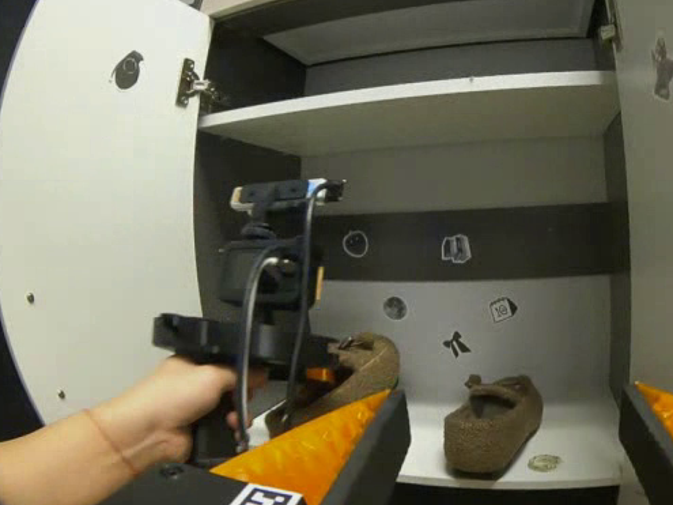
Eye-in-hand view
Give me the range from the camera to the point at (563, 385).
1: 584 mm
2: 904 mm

1

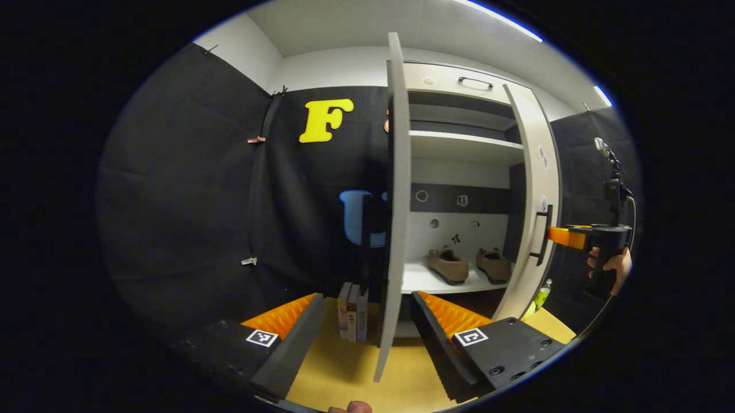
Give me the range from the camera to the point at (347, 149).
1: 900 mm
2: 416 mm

1

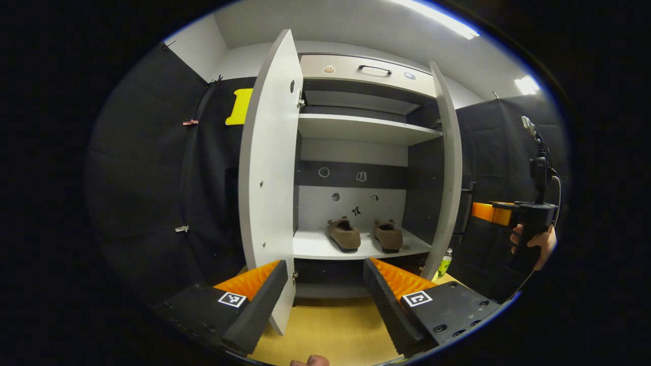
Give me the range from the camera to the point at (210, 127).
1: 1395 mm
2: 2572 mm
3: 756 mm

3

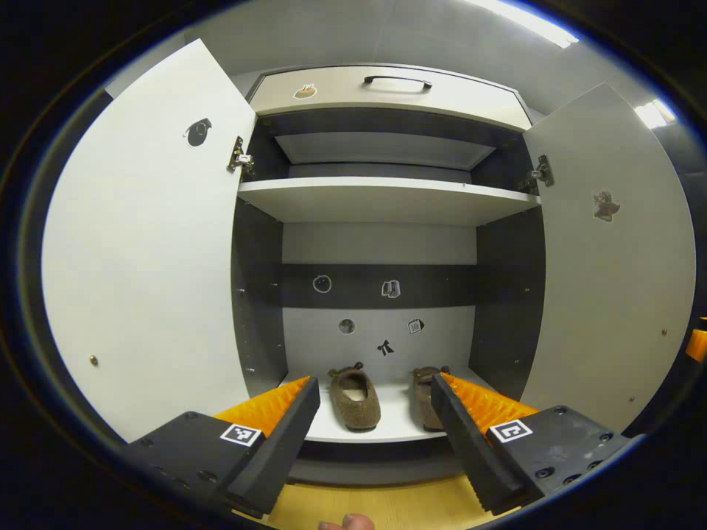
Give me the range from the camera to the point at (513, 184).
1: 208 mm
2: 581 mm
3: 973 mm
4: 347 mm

4

